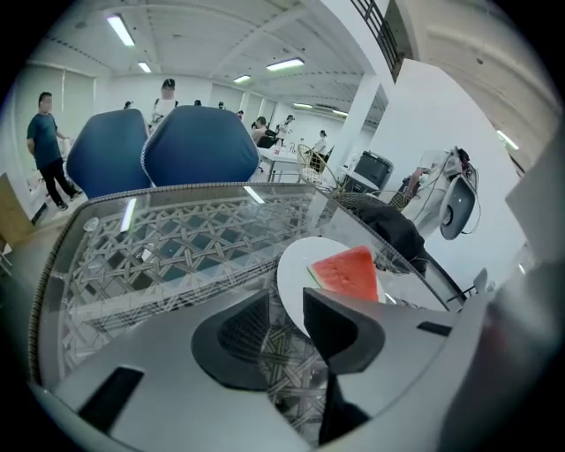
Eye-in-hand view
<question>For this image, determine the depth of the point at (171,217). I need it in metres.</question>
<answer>0.179</answer>
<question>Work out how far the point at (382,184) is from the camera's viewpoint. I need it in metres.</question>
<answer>2.007</answer>
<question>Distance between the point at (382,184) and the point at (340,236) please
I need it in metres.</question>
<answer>2.476</answer>
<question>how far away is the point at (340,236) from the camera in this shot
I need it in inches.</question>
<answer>10.4</answer>
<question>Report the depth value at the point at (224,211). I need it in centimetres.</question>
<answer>22.9</answer>
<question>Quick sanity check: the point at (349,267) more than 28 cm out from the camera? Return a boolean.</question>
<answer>False</answer>
